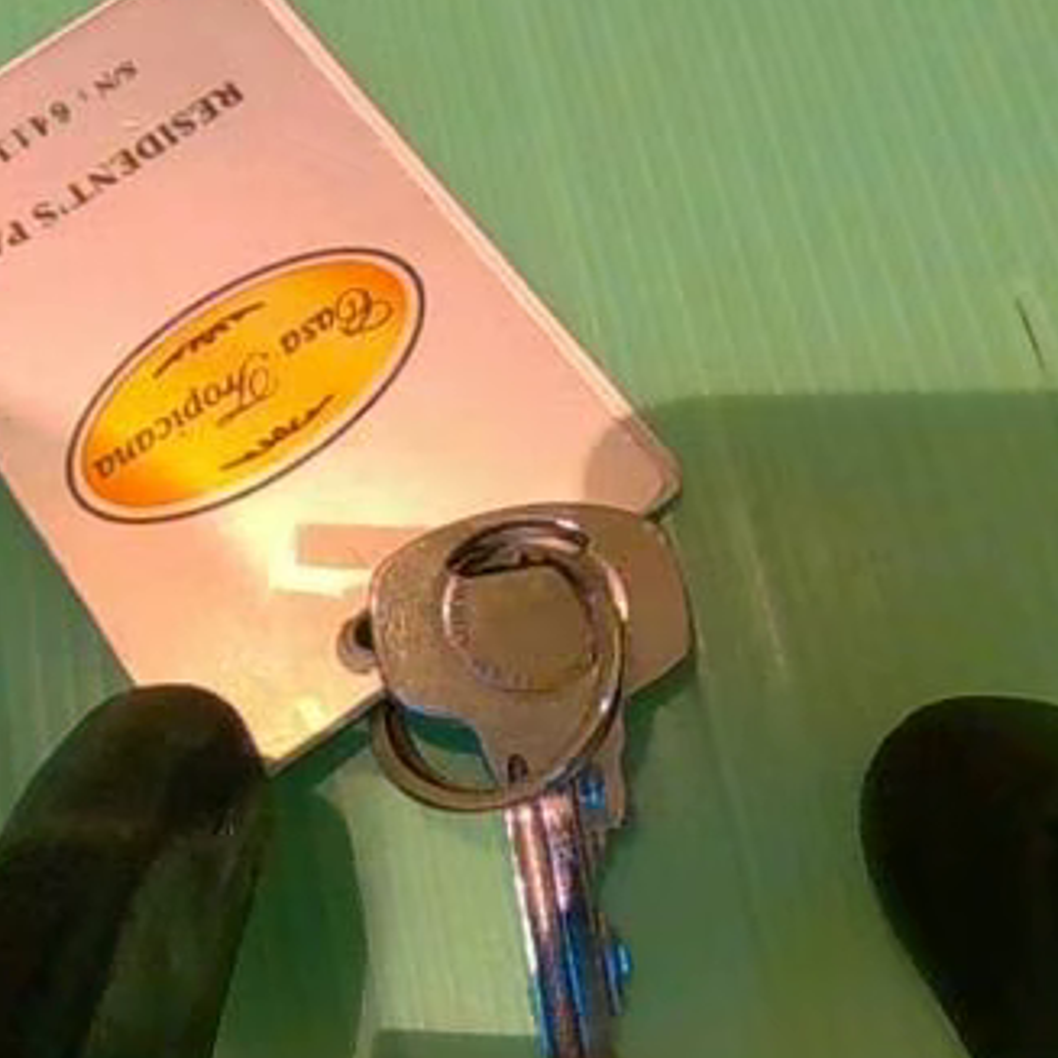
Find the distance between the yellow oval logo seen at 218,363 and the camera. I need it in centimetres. 12.0 cm.
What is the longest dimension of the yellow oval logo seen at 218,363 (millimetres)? 37 mm.
